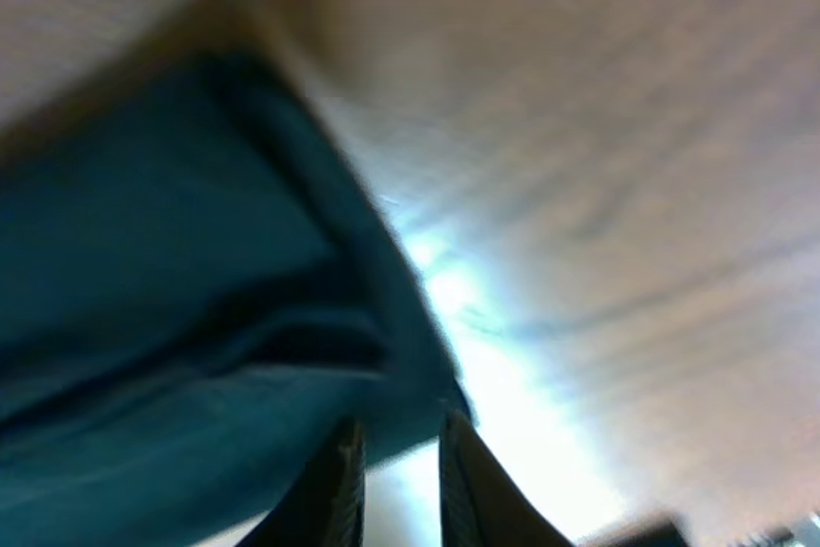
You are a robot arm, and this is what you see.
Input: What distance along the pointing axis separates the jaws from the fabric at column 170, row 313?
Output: It's 5.5cm.
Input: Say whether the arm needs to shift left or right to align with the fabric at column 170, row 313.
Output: Left.
